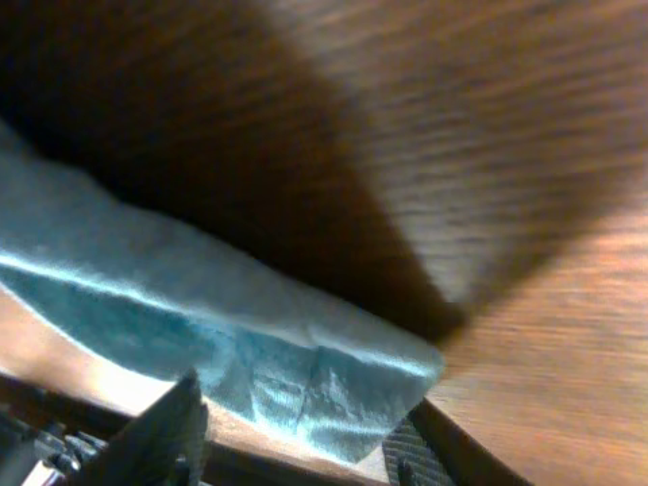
What's the range from the camera to point (15,182)? Roughly is fine. Reply in plain English.
=> Estimated at 61 mm.
What's the camera depth reading for point (224,155)? Roughly is fine. Reply in plain English.
=> The depth is 61 mm.
the depth at point (7,72)? Roughly is fine. Reply in plain English.
=> Roughly 63 mm from the viewpoint.
I'd like to know the distance between point (224,155) and point (510,137). Roughly is fine. Reply in plain English.
=> ~36 mm
For this image, determine the depth of point (111,218). Roughly is fine. Reply in plain English.
=> Estimated at 65 mm.
distance camera point (510,137)
Roughly is fine. Reply in plain English.
=> Its depth is about 44 mm.
